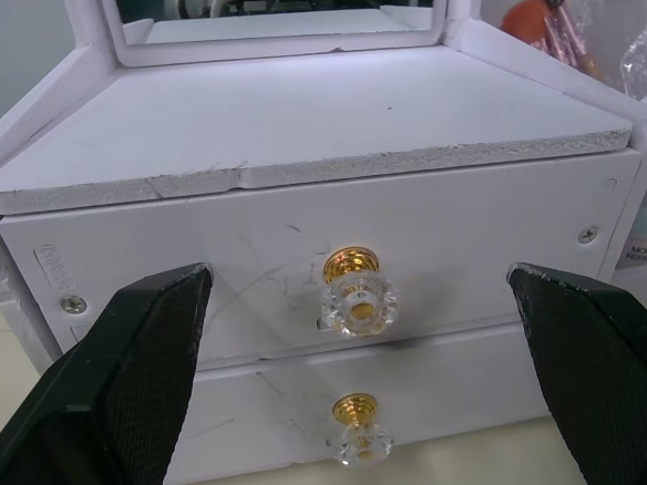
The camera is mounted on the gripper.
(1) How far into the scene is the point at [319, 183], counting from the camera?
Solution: About 9.8 cm from the camera.
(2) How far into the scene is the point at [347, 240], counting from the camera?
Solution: About 10.7 cm from the camera.
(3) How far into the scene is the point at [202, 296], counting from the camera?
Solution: About 9.3 cm from the camera.
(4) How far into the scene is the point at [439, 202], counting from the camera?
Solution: About 10.7 cm from the camera.
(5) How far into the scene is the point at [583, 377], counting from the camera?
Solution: About 7.3 cm from the camera.
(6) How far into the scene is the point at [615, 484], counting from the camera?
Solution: About 6.5 cm from the camera.
